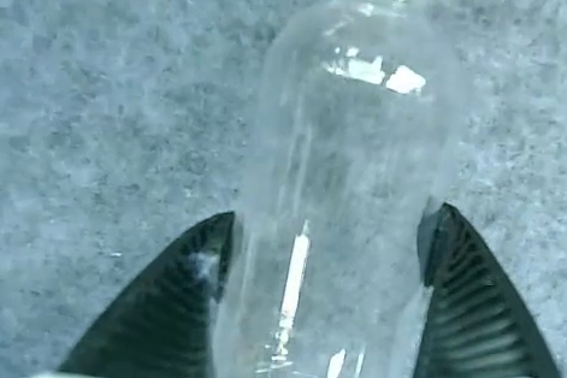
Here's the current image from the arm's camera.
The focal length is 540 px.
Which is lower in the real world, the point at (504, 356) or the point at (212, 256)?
point at (212, 256)

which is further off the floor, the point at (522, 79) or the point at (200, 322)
point at (200, 322)

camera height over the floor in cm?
13.5

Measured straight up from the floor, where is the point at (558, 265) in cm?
0.0

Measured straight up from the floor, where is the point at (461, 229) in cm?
3.0

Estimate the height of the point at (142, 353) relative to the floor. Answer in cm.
6.0

